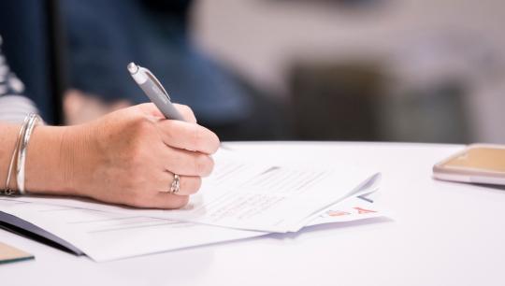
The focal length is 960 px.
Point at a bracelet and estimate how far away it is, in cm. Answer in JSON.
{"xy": [23, 150], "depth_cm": 84.3}
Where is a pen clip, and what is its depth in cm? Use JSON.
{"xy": [156, 81], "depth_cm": 75.5}
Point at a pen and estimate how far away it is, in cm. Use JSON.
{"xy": [154, 91], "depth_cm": 75.3}
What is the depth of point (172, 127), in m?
0.785
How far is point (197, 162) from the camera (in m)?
0.799
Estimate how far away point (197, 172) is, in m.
0.802
